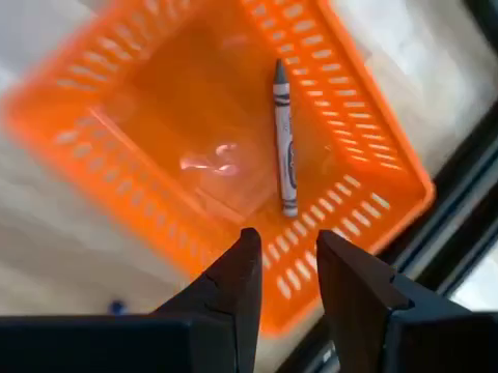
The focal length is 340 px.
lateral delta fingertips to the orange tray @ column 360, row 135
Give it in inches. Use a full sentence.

In the left-right direction, the orange tray @ column 360, row 135 is displaced from the claw by 1.6 inches right.

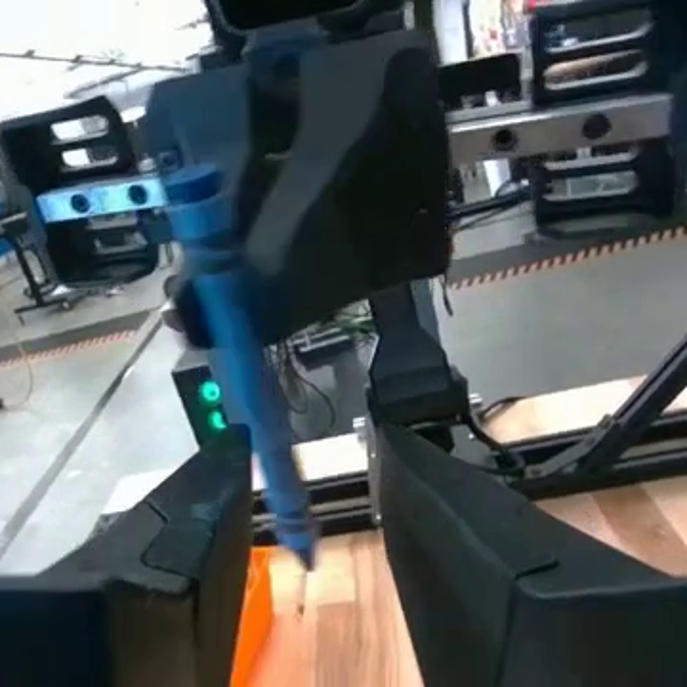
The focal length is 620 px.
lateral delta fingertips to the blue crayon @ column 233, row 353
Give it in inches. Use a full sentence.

In the left-right direction, the blue crayon @ column 233, row 353 is displaced from the claw by 0.6 inches left.

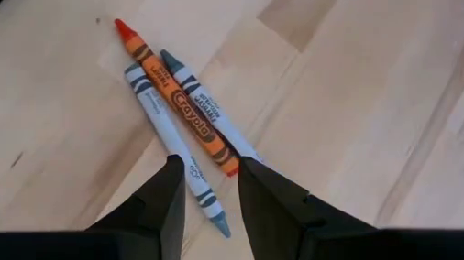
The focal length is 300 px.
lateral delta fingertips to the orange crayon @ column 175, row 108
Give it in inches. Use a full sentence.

In the left-right direction, the orange crayon @ column 175, row 108 is displaced from the claw by 0.7 inches left.

